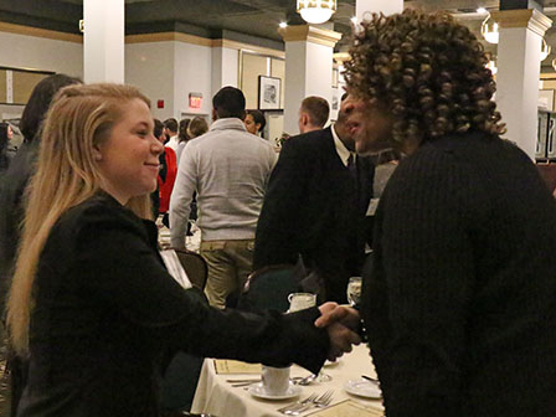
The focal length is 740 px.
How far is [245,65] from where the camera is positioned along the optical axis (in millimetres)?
14823

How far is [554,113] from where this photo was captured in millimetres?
16643

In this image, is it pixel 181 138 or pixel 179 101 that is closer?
pixel 181 138

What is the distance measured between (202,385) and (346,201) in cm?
128

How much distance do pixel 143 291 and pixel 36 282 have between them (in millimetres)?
231

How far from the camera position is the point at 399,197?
125 centimetres

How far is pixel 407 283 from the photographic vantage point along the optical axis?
1.22 metres

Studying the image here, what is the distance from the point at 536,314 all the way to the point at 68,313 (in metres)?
0.82

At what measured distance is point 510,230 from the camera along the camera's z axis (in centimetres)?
121

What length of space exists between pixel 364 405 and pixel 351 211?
4.72 feet

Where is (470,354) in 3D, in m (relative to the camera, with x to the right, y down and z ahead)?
(0.33, 0.25, 1.27)

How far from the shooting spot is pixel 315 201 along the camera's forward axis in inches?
133

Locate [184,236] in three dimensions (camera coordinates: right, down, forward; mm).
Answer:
(-546, 163, 4323)

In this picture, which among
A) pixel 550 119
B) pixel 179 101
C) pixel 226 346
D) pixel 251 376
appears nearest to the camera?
pixel 226 346

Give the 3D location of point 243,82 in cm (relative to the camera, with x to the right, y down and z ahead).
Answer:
(-68, -249, 1473)

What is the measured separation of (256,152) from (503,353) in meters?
3.05

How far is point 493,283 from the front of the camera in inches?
48.5

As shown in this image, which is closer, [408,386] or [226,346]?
[408,386]

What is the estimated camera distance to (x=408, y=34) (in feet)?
4.30

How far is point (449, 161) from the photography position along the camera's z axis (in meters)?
1.23

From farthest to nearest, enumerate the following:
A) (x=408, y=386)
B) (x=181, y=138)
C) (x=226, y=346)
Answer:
(x=181, y=138)
(x=226, y=346)
(x=408, y=386)

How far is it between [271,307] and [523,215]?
215cm

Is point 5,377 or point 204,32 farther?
point 204,32
